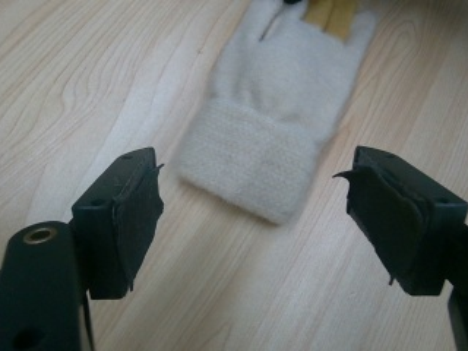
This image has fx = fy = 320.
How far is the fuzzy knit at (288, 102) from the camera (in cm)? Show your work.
Actual span ≈ 8.3 cm
Edge pixels: (213, 70), (335, 123)
Span in the image = √((335 − 213)² + (123 − 70)²) = 133 px
Distance from the camera = focal length × actual span ÷ span in the image = 320 × 8.3 ÷ 133 = 20.0 cm
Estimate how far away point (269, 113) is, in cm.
18.3
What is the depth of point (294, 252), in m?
0.181
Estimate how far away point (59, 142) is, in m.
0.185
